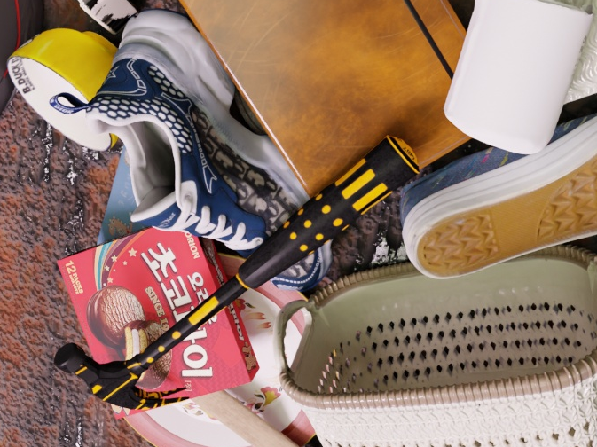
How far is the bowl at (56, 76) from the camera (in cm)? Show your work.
Opposite edges: (89, 31), (89, 149)
Real size across the line of sight ≈ 10.4 cm
Size in the image = 149 - 31 = 118 px
Focal length ≈ 810 px
Distance = focal length × real size / size in the image = 810 × 10.4 / 118 = 71.4 cm
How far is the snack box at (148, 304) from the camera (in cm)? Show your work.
Opposite edges: (133, 233), (191, 398)
Real size across the line of sight ≈ 15.6 cm
Size in the image = √((191 - 133)² + (398 - 233)²) = 175 px
Distance = focal length × real size / size in the image = 810 × 15.6 / 175 = 72.2 cm
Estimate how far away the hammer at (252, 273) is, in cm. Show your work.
Opposite edges: (87, 386), (418, 172)
Real size across the line of sight ≈ 30.6 cm
Size in the image = √((418 - 87)² + (386 - 172)²) = 394 px
Distance = focal length × real size / size in the image = 810 × 30.6 / 394 = 62.9 cm
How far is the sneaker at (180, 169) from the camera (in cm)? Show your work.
Opposite edges: (126, 21), (314, 287)
Real size across the line of sight ≈ 25.9 cm
Size in the image = √((314 - 126)² + (287 - 21)²) = 326 px
Distance = focal length × real size / size in the image = 810 × 25.9 / 326 = 64.4 cm
